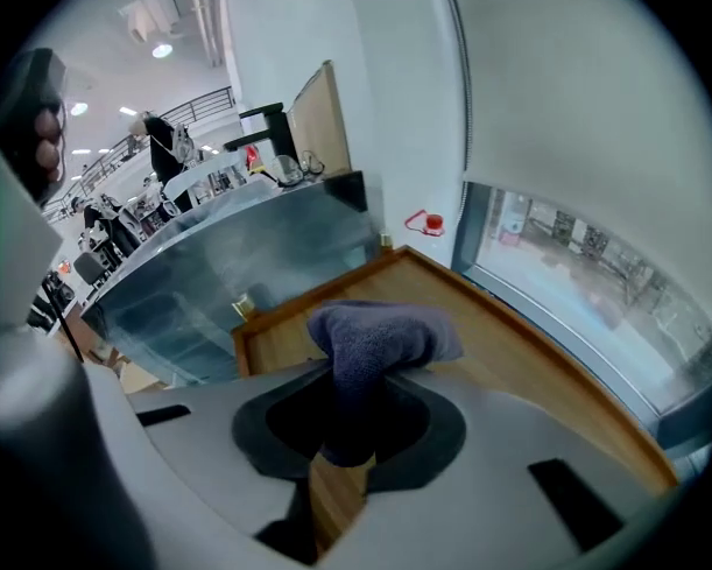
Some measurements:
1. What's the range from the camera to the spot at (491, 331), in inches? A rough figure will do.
Around 7 in.
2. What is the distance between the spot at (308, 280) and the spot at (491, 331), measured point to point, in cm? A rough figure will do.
Around 27 cm.
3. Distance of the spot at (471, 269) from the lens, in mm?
Around 554 mm.
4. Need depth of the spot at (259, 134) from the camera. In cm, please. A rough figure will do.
Around 28 cm.
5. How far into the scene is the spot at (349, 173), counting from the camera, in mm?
Around 219 mm.
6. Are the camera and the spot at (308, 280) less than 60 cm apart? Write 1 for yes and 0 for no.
1
